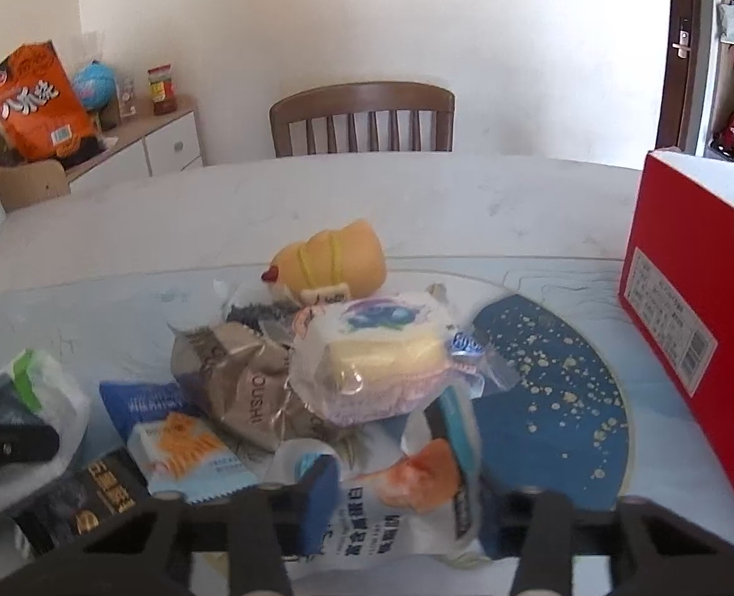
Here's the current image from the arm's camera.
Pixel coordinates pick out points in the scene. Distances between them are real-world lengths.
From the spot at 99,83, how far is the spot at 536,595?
around 1364 mm
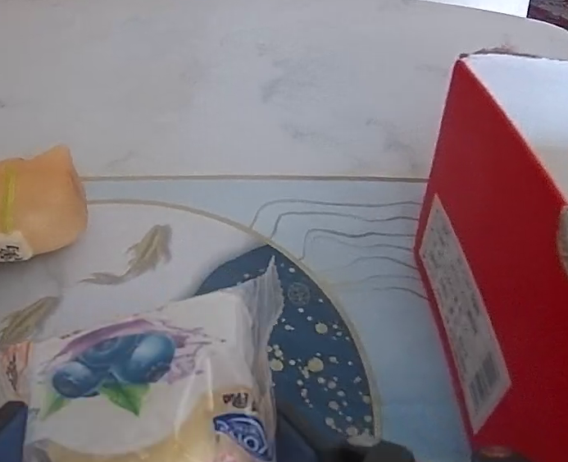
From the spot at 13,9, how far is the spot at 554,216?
around 521 mm
